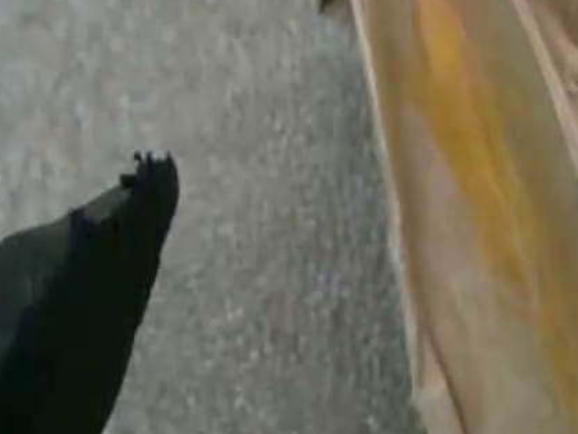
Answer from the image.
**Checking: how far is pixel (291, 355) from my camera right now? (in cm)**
17.4 centimetres

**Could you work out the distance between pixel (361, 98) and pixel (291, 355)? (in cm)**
5.2 centimetres

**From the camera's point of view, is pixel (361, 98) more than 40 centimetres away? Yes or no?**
no

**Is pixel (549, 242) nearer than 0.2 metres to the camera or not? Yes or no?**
yes

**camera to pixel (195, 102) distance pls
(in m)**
0.185 metres

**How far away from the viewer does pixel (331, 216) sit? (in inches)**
6.8 inches

